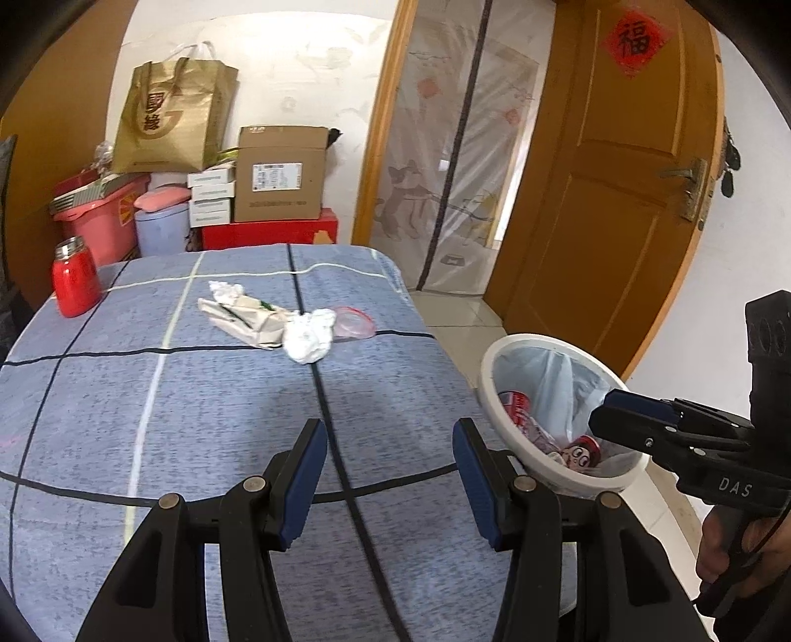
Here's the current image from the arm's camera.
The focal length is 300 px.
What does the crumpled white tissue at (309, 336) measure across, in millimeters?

Roughly 45 mm

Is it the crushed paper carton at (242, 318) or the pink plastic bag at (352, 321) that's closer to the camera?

The crushed paper carton

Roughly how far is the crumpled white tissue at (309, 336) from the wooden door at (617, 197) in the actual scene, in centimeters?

Roughly 99.4 cm

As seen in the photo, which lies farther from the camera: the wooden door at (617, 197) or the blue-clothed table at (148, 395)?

The wooden door

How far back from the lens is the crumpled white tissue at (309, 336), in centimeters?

Roughly 25.9 cm

